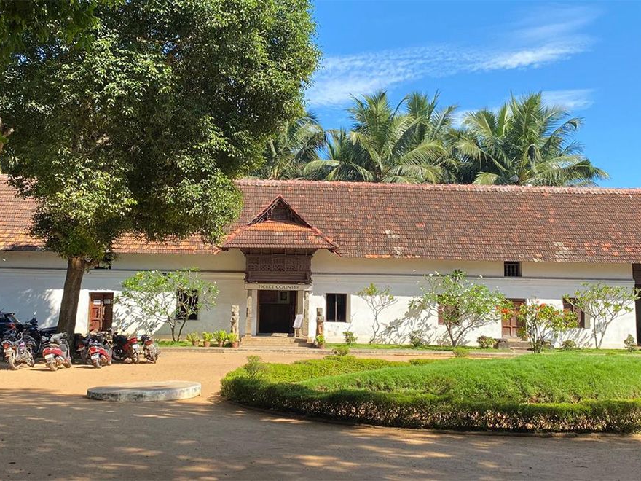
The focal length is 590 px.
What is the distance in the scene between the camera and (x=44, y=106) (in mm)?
12251

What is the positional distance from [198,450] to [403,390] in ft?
14.4

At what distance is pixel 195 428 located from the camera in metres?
7.31

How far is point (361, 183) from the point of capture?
23674 mm

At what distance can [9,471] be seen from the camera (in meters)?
5.23

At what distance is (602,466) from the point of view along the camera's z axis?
20.5 ft

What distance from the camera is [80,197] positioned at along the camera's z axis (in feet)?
39.0

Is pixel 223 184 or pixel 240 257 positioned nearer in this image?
pixel 223 184

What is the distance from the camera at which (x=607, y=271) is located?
21.3 meters

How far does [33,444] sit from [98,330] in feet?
50.8

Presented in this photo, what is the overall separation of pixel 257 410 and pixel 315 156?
2496 cm

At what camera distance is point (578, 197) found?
77.2ft

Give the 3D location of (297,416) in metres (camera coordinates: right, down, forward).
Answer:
(-0.34, 2.57, 8.67)

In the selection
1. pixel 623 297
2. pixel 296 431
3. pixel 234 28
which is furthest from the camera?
pixel 623 297

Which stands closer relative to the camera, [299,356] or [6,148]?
[6,148]

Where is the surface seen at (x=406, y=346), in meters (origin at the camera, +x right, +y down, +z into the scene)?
(2.94, 3.65, 20.43)

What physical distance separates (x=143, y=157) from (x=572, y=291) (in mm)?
15555

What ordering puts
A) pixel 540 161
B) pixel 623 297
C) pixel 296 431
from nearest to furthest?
pixel 296 431
pixel 623 297
pixel 540 161

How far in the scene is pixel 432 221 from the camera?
22177mm

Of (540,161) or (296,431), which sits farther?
(540,161)

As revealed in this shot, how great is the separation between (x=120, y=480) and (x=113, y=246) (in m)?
16.5

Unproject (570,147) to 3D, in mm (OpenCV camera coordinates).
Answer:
(13254, -4920, 31454)

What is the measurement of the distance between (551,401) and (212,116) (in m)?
8.74
